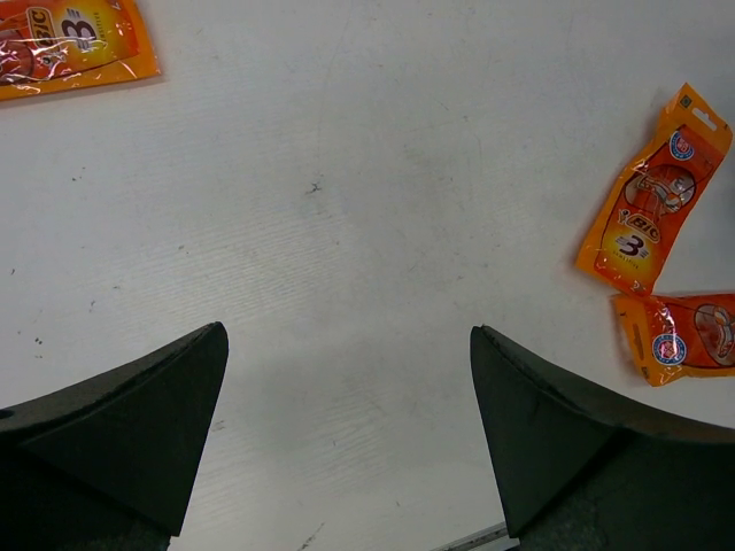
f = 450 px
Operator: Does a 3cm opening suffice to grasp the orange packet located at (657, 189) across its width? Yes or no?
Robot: no
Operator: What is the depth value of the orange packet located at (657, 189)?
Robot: 14.7in
